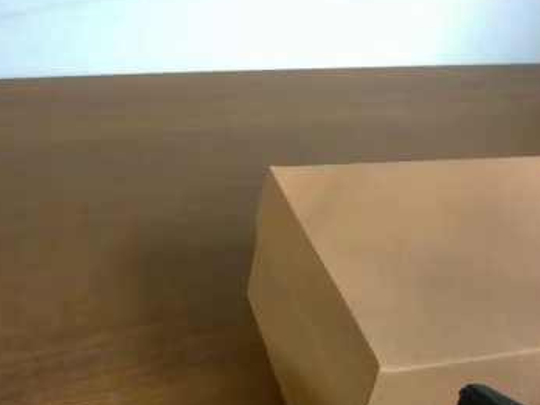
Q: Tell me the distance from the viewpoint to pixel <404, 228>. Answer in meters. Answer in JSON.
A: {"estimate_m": 0.247}
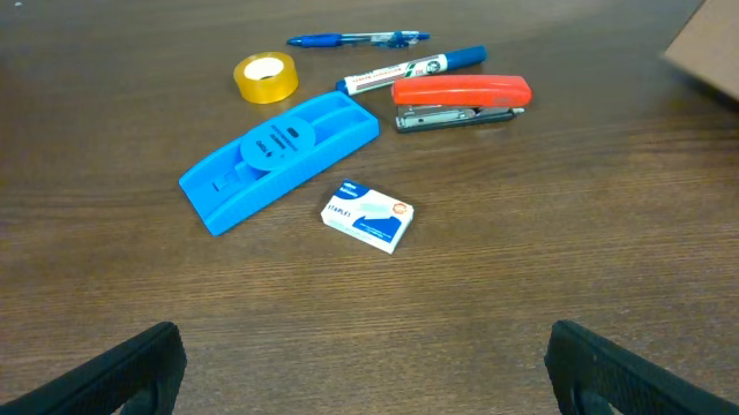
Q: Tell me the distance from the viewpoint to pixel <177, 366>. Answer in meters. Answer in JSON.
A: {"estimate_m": 0.093}
